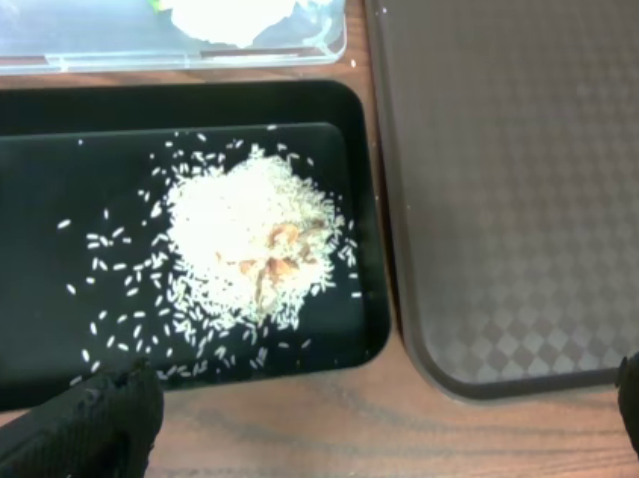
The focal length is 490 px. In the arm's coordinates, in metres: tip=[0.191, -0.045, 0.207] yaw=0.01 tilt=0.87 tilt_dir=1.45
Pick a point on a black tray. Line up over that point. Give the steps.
Black tray: at (21, 159)
Where the gripper would land: (328, 402)
Error right in the image ≈ -0.208 m
Error up in the image ≈ 0.146 m
Image right, in the arm's axes = (cos(yaw), sin(yaw)) = (cos(0.01), sin(0.01)) = (1.000, 0.010)
Image up, in the arm's axes = (-sin(yaw), cos(yaw)) = (-0.010, 1.000)
Move = error right × image right + error up × image up = -0.208 × (1.000, 0.010) + 0.146 × (-0.010, 1.000) = (-0.209, 0.144) m
New position = tip + move = (0.191, -0.045) + (-0.209, 0.144) = (-0.018, 0.099) m
Distance to move = √((-0.209)² + 0.144²) = 0.254 m
Lined up already (within 0.02 m)? 0.254 ≥ 0.02, so no
